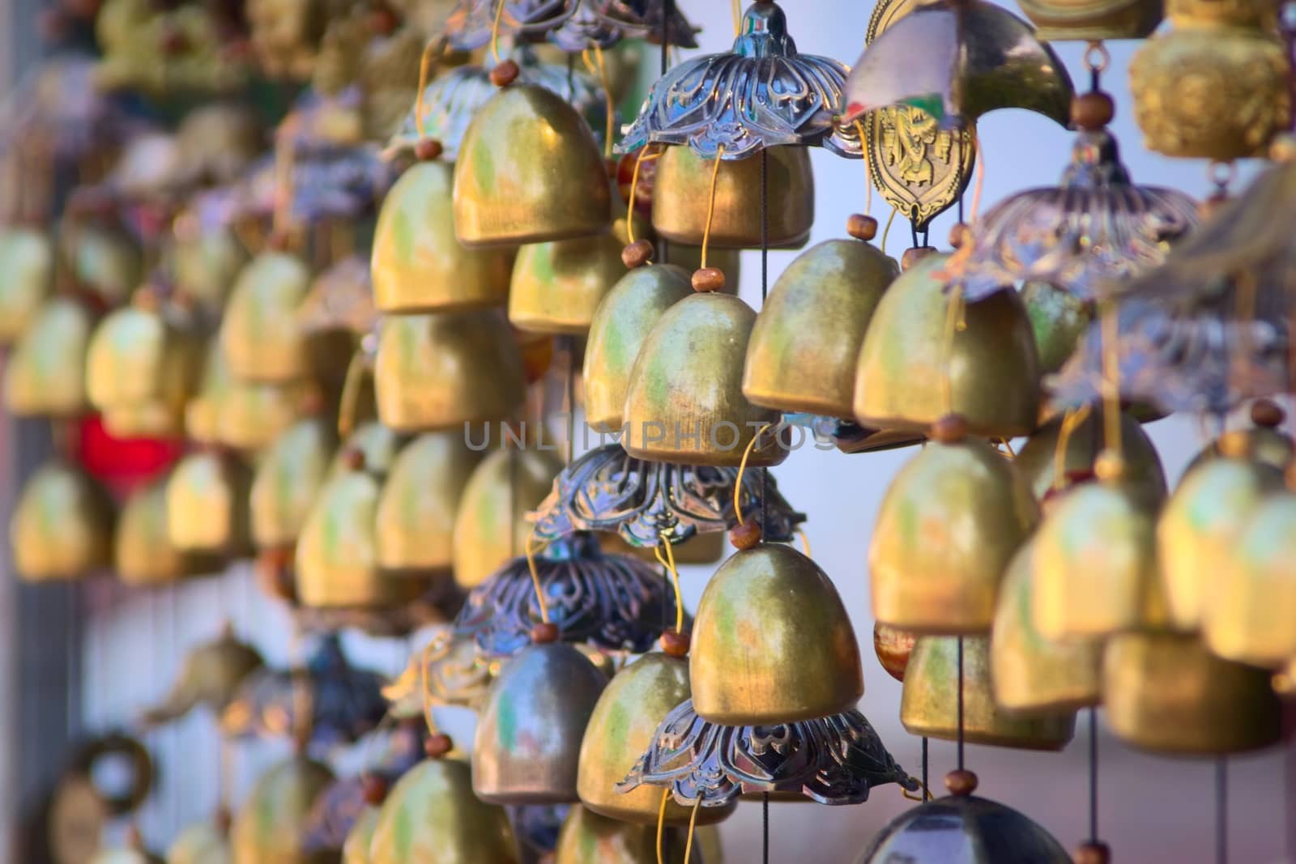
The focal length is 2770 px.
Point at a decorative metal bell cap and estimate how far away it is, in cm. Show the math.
Location: (656, 501)
Opposite edges: (544, 499), (803, 514)
Span in pixels = sqrt((803 - 544)^2 + (514 - 499)^2) = 259 px
Real span ≈ 6.5 cm
Depth = focal length * real span / span in pixels = 2770 * 6.5 / 259 = 69.5 cm
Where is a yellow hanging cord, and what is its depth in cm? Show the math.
Location: (712, 202)
Opposite edges: (703, 266), (719, 145)
Span in pixels = sqrt((719 - 703)^2 + (266 - 145)^2) = 122 px
Real span ≈ 2.9 cm
Depth = focal length * real span / span in pixels = 2770 * 2.9 / 122 = 65.8 cm
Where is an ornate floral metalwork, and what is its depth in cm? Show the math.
Location: (768, 759)
Opposite edges: (641, 759), (918, 783)
Span in pixels = sqrt((918 - 641)^2 + (783 - 759)^2) = 278 px
Real span ≈ 6.6 cm
Depth = focal length * real span / span in pixels = 2770 * 6.6 / 278 = 65.8 cm
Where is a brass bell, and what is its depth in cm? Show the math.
Location: (946, 539)
Opposite edges: (907, 630), (985, 443)
Span in pixels = sqrt((985 - 907)^2 + (630 - 443)^2) = 203 px
Real span ≈ 4.2 cm
Depth = focal length * real span / span in pixels = 2770 * 4.2 / 203 = 57.3 cm
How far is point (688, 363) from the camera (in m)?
0.640
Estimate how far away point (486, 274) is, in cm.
74.7
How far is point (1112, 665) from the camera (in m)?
0.542
